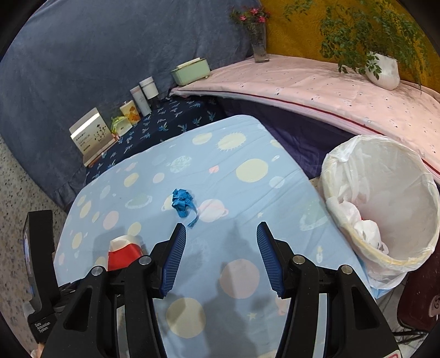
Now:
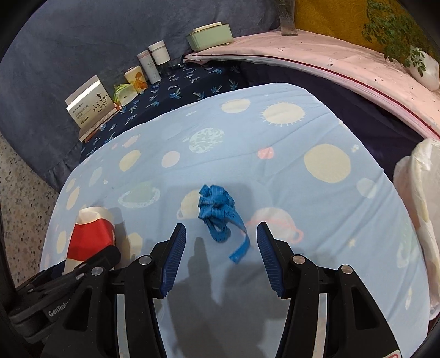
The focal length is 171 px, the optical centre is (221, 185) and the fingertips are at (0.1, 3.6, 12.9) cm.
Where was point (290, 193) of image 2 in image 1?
[224, 190]
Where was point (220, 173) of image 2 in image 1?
[186, 183]
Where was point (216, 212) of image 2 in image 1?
[180, 202]
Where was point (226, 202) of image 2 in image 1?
[187, 197]
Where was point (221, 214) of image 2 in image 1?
[183, 203]
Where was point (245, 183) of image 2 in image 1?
[199, 187]
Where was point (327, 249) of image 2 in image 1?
[242, 218]
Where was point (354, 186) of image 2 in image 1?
[267, 182]
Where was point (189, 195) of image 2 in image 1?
[169, 197]
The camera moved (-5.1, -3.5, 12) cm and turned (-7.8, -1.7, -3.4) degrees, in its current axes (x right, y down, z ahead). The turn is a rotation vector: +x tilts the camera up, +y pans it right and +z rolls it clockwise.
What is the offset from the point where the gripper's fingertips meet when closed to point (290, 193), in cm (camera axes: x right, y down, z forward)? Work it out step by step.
Same point in image 1: (224, 190)
Lens distortion: too large to triangulate
Depth by eye ~ 14.9 cm
Right of the camera ~ 6.5 cm
Down from the camera ~ 0.8 cm
Offset = (right, down, depth) - fingertips = (6.5, 0.8, 14.9) - (0.1, 3.6, 12.9) = (6.4, -2.8, 2.0) cm
Between the fingers? no
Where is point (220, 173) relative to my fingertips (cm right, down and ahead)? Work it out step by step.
Same point in image 1: (186, 183)
Lens distortion: small
Without the rotation = (186, 183) rotated by (7.8, 1.7, 3.4) degrees = (192, 158)
Disparity in x = 192 - 220 = -28 px
Pixels from centre = 192 - 221 = -29 px
Depth = (focal length * move right - pixels from centre * move ahead) / disparity = (171 * (-5.1) - (-29) * 12) / (-28) = (-872.1 - (-348)) / (-28) = -524.1 / (-28) = 18.7 cm
Right of the camera = (x - centre x) * depth / focal length = (220 - 221) * 18.7 / 171 = -0.1 cm
Down from the camera = (y - centre y) * depth / focal length = (173 - 185) * 18.7 / 171 = -1.3 cm
Offset = (right, down, depth) - fingertips = (-0.1, -1.3, 18.7) - (0.1, 3.6, 12.9) = (-0.2, -4.9, 5.8) cm
Between the fingers? no
